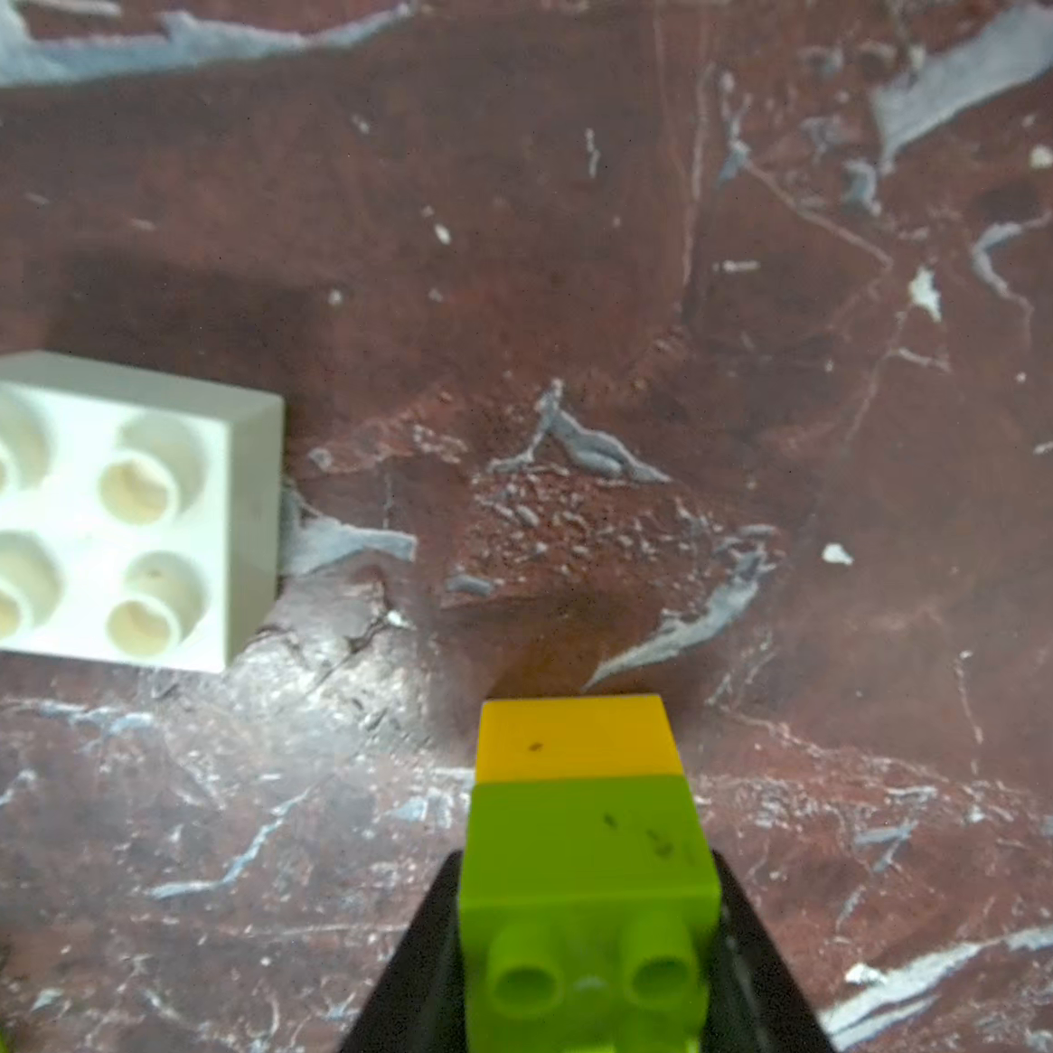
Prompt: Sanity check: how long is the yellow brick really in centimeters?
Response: 3.0 centimeters

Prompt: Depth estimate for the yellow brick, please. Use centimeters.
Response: 9.5 centimeters

